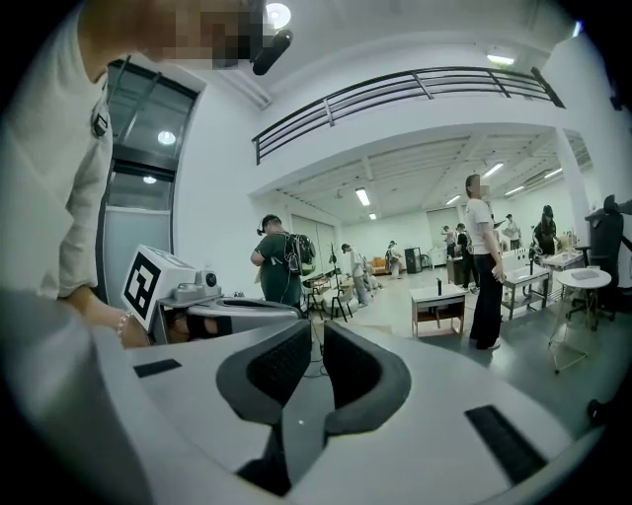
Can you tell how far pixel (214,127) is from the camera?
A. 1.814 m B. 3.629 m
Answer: A
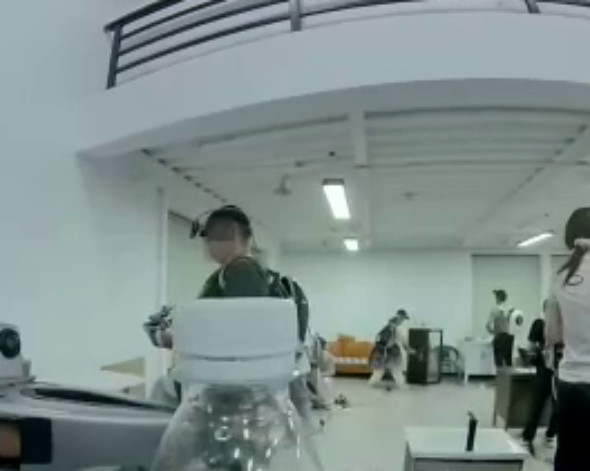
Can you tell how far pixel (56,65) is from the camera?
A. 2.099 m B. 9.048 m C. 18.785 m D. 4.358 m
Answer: A
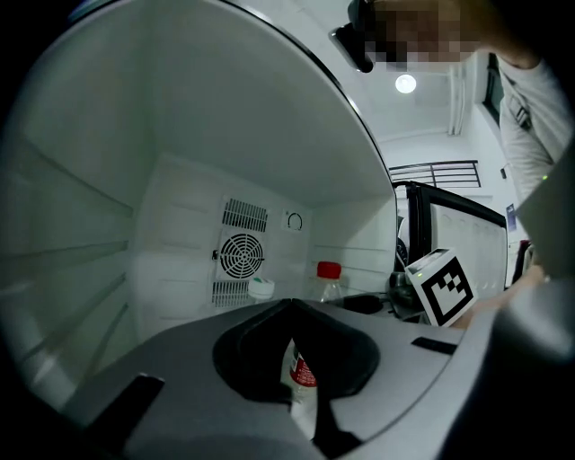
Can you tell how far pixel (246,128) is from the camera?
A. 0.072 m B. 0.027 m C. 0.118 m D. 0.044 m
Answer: C
